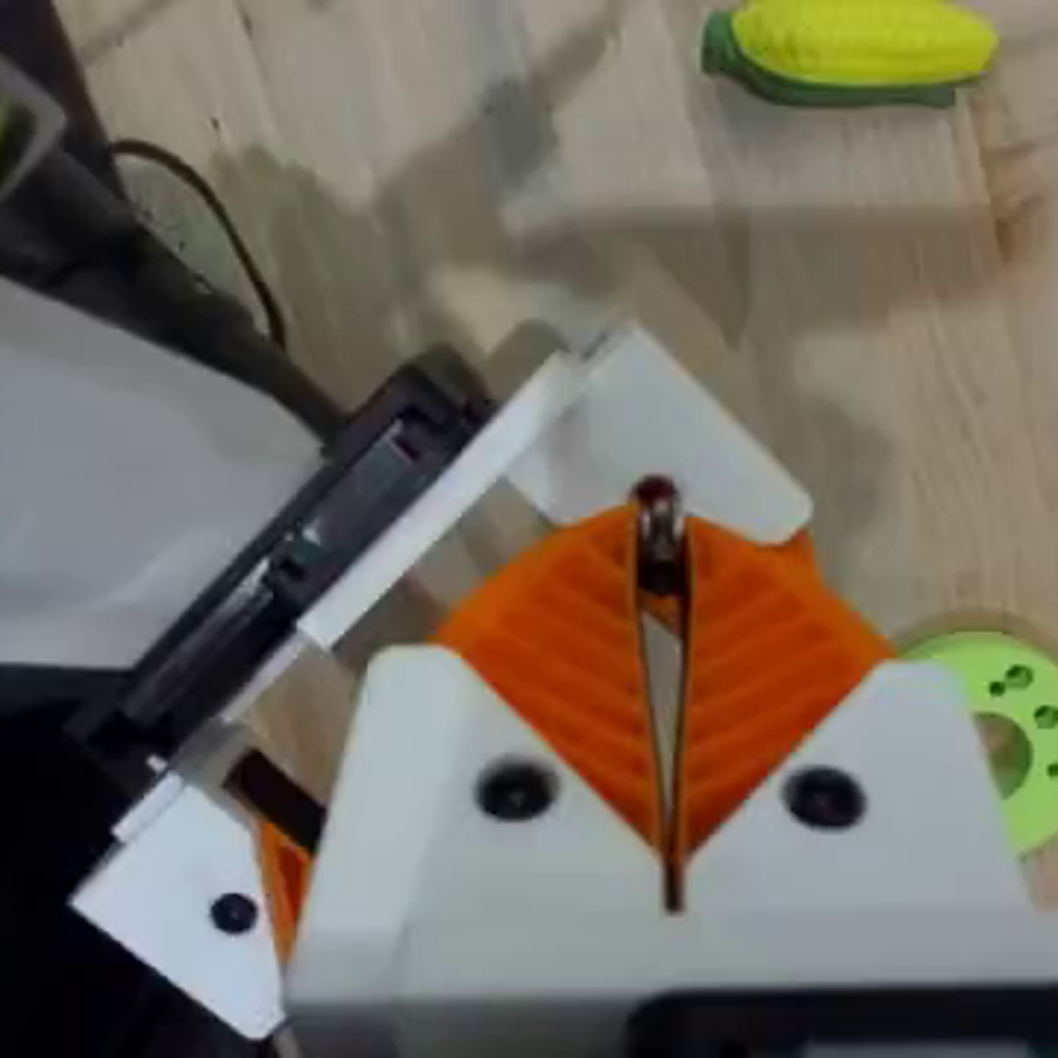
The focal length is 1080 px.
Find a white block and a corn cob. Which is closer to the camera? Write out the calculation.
White block: at (627, 442), depth ≈ 21.0 cm
Corn cob: at (844, 45), depth ≈ 32.5 cm
Comparison: 21.0 < 32.5
Answer: white block
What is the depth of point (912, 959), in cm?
9.6
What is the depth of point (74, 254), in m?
0.207
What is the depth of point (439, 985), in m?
0.095
